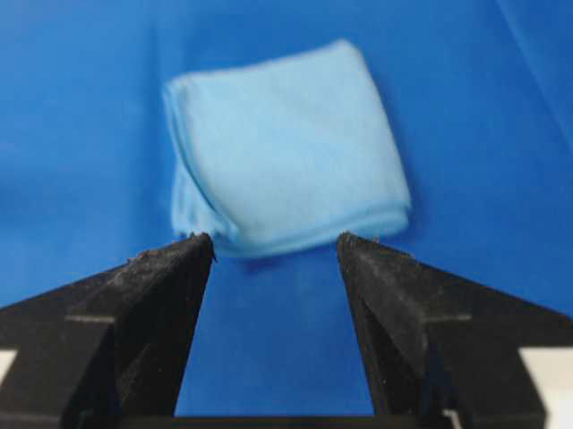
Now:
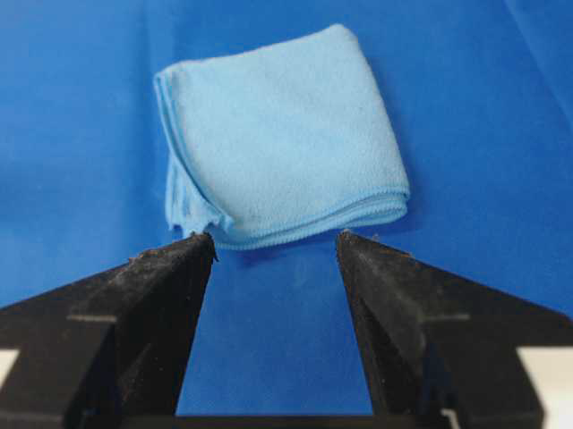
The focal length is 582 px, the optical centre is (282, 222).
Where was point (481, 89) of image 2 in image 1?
[482, 107]
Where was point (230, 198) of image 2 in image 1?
[236, 207]
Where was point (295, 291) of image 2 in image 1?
[298, 299]
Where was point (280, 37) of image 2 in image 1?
[287, 54]
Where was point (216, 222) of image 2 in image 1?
[221, 230]
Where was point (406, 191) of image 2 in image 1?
[408, 205]
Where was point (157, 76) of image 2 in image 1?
[166, 89]
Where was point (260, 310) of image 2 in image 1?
[262, 316]
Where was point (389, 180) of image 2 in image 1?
[391, 193]
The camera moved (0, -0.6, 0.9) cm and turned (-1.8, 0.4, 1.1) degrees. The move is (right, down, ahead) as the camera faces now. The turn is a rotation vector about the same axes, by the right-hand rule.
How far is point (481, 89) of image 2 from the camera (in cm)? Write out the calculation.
In image 1: (482, 107)
Lens distortion: small
Without the rotation = (482, 107) rotated by (1.8, -0.4, -1.1) degrees = (476, 84)
Disparity in x = 476 - 481 = -5 px, too small to triangulate
Estimated depth ≈ 40.5 cm
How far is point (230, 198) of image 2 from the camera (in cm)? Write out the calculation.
In image 1: (236, 207)
Lens distortion: small
Without the rotation = (236, 207) rotated by (1.8, -0.4, -1.1) degrees = (231, 190)
Disparity in y = 190 - 198 = -8 px, too small to triangulate
Estimated depth ≈ 35.7 cm
